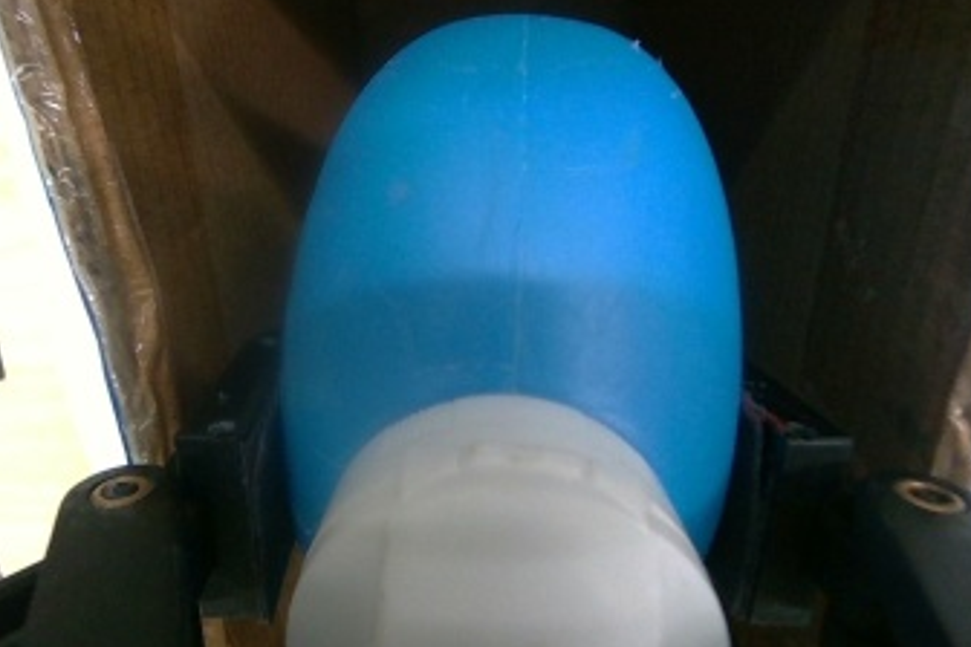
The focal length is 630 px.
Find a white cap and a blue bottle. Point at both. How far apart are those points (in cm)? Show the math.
White cap: pixel (507, 547), depth ~ 5.4 cm
Blue bottle: pixel (512, 255), depth ~ 7.0 cm
Offset across the image ~ 2.7 cm
Depth offset = 7.0 - 5.4 = 1.6 cm
Straight-line distance = sqrt(offset across the image**2 + depth offset**2) = sqrt(2.7**2 + 1.6**2) = 3.1 cm
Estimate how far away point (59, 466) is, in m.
0.34
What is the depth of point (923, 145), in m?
0.11
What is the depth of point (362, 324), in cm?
7.5
